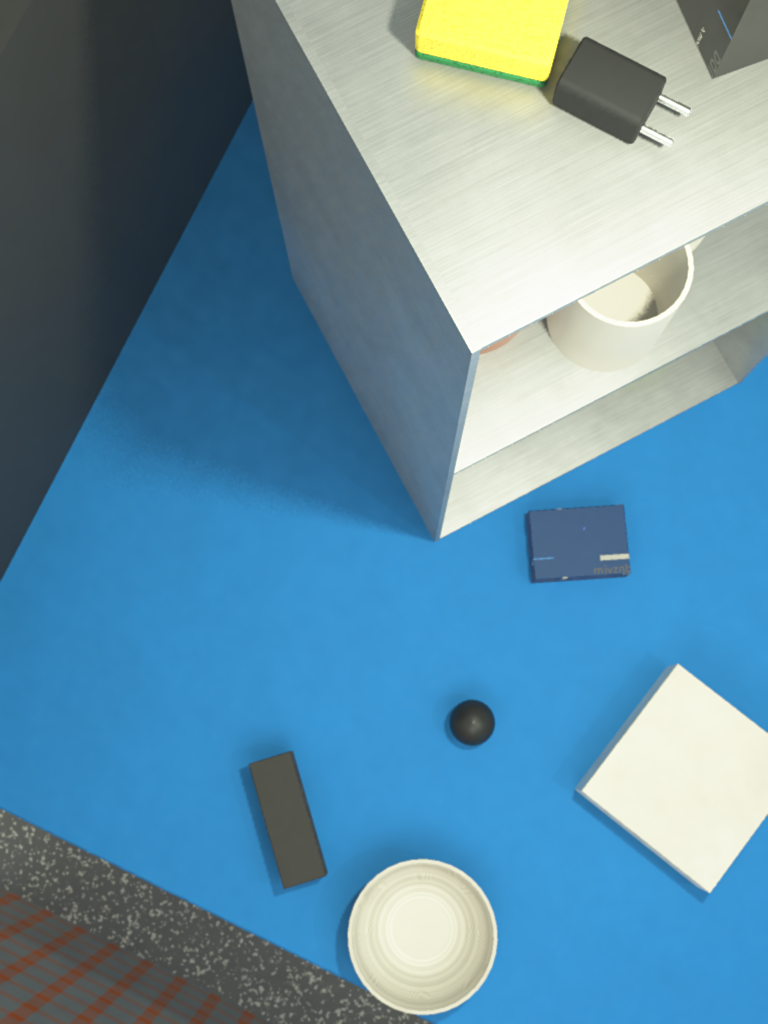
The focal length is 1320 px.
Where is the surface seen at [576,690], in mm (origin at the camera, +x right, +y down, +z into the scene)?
(183, 169, 1250)

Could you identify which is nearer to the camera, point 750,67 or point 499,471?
point 750,67

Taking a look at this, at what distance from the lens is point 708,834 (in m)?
1.177

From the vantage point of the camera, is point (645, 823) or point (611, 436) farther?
point (611, 436)

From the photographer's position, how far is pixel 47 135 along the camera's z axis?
949mm

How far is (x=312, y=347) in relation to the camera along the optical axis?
131.0cm

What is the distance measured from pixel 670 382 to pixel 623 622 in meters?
0.242

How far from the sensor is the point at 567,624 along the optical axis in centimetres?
126.0

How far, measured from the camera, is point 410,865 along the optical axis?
3.886 ft

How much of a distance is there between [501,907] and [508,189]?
30.01 inches

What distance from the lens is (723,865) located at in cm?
117.2

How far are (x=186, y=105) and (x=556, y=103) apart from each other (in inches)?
23.58

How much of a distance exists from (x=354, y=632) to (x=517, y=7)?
712 millimetres

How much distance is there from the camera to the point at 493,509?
1275 mm

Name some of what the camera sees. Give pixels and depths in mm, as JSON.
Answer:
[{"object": "block", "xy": [288, 819], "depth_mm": 1196}, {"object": "bowl", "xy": [422, 937], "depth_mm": 1208}]

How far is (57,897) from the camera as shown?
6.158ft

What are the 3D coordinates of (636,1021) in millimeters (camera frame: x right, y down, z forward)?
(230, 464, 1198)

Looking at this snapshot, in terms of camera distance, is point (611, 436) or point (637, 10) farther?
point (611, 436)
